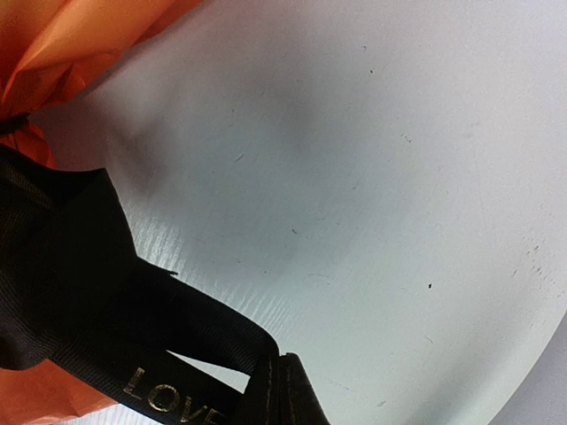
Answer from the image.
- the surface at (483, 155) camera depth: 6 in
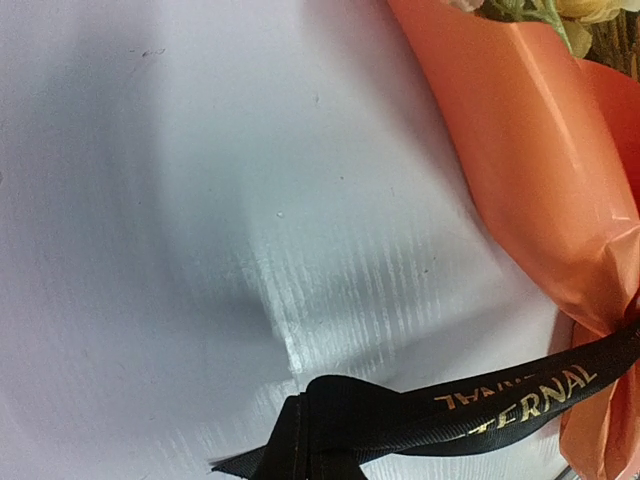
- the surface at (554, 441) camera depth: 8 in
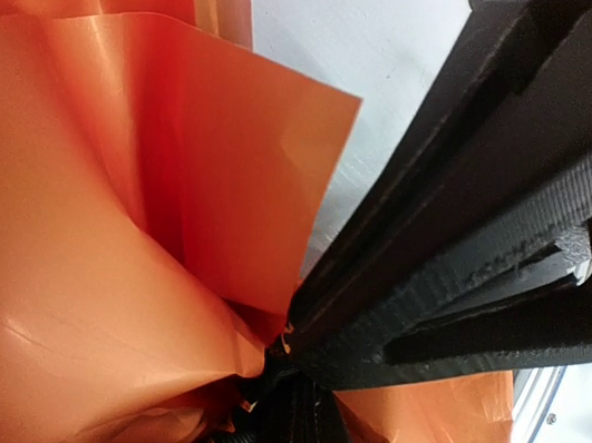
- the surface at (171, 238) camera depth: 3 in
